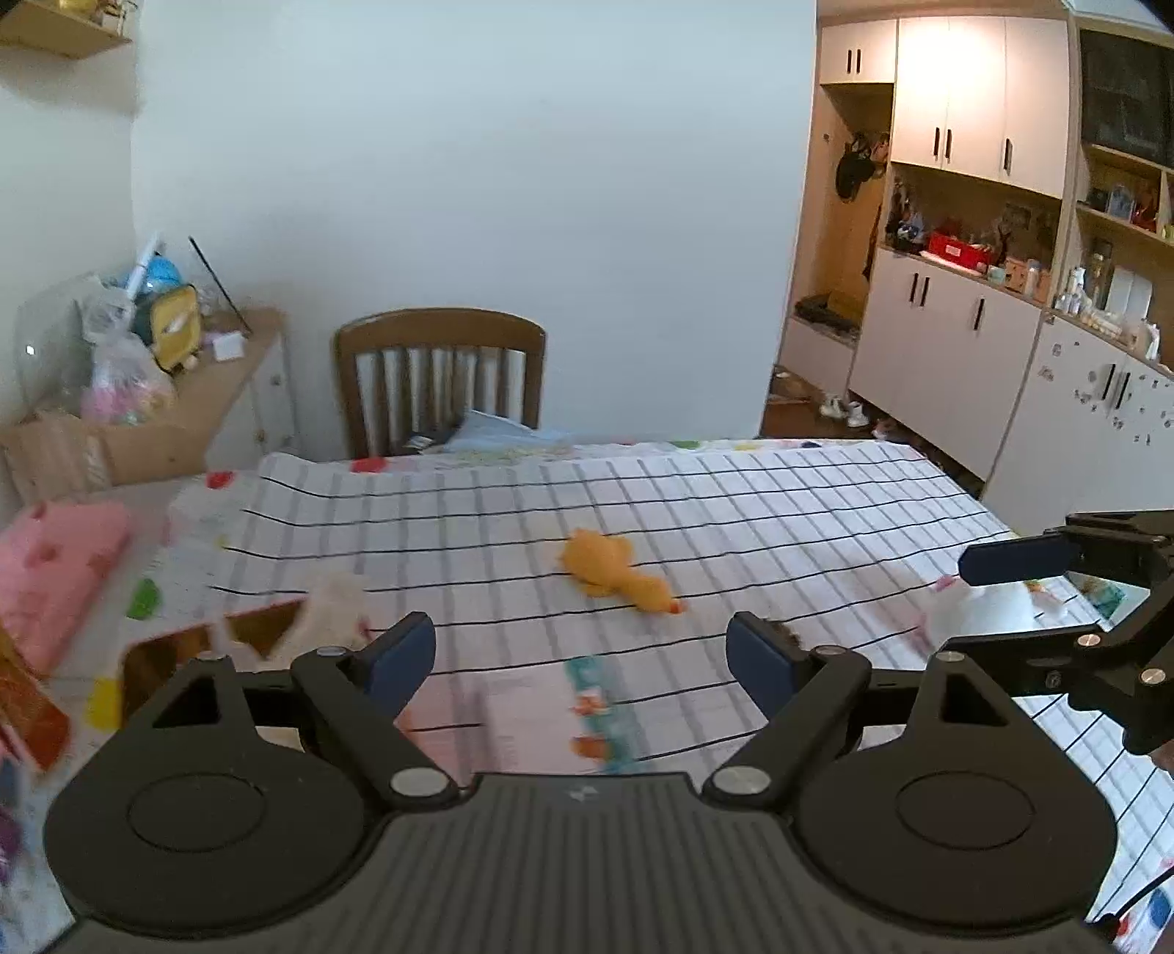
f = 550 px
Q1. More than 0.02 meters wide: is that true of the toy at (613, 569)?
(a) No (b) Yes
A1. (b)

Q2. Can you see whether the counter at (232, 379) or the toy at (613, 569) is farther from the camera?
(a) the counter (b) the toy
A2. (a)

Q3. Tell me how far it is between the counter at (232, 379) and the toy at (613, 569).
(a) 0.717 meters (b) 0.250 meters (c) 0.423 meters (d) 0.148 meters
A3. (a)

